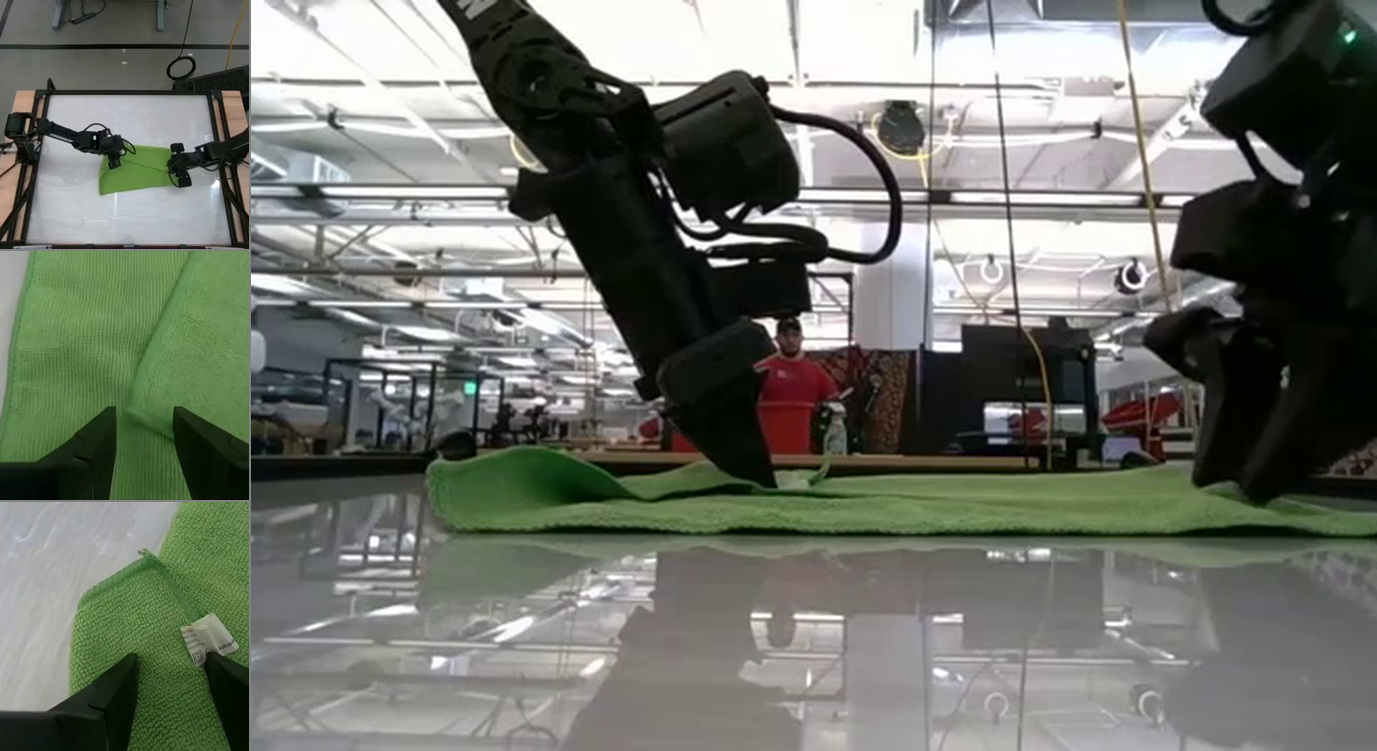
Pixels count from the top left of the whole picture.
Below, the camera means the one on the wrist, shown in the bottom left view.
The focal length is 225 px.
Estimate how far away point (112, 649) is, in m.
0.110
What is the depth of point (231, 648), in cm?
10.6
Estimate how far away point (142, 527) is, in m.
0.124
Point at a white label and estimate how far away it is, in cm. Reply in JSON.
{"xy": [209, 640], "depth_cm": 10.8}
